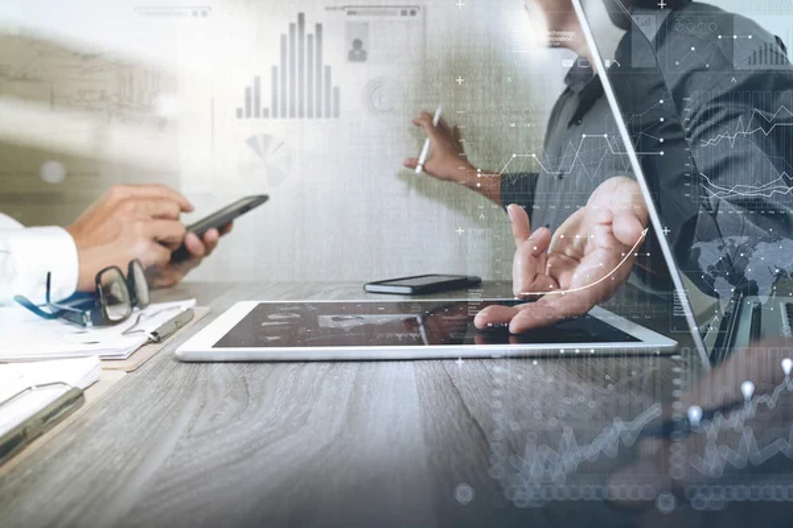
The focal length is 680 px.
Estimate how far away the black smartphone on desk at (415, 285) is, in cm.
111.9
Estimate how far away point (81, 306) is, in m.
0.845
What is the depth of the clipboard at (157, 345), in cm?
59.0
